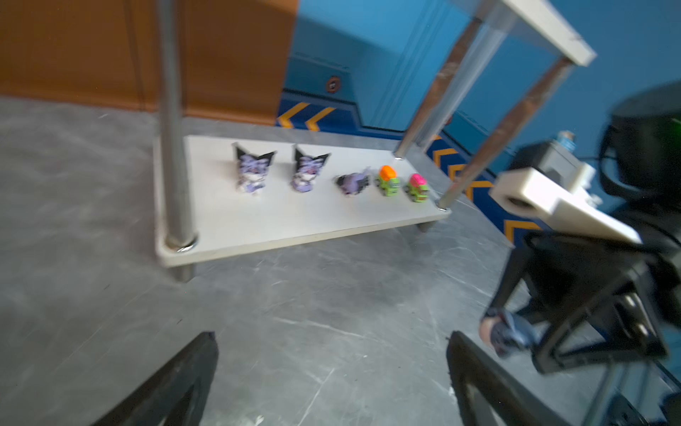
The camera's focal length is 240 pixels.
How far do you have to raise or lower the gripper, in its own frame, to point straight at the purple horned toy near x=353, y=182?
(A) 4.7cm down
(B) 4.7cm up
(A)

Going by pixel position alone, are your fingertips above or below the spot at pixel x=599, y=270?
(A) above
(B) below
(B)

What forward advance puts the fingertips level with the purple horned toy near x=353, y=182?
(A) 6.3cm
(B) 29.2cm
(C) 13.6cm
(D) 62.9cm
(B)

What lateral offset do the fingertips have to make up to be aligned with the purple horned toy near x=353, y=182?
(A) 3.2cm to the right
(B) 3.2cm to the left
(A)

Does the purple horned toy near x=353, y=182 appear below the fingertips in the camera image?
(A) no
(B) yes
(A)

